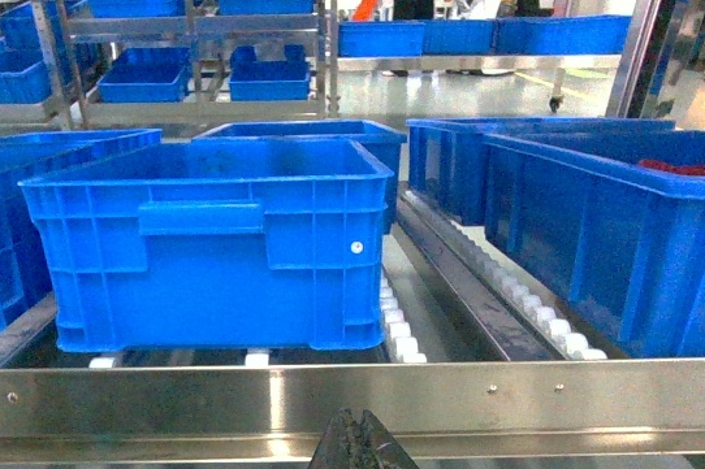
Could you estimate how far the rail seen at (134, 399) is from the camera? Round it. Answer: roughly 18 inches
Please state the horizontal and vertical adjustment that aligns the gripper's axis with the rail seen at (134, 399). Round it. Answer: left 6 inches, down 9 inches
